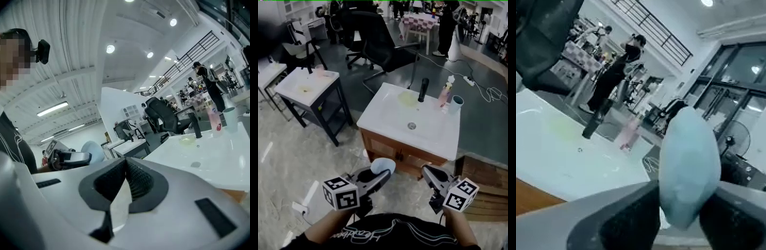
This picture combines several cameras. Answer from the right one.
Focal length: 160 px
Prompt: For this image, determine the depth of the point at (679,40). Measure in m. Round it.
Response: 6.20m

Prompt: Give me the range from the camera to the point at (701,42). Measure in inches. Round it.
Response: 253in

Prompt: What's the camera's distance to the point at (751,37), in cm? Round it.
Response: 395cm

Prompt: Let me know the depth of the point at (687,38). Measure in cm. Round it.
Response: 626cm

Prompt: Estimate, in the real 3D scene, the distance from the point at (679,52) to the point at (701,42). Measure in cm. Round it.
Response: 130cm

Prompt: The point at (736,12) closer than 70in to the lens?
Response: no

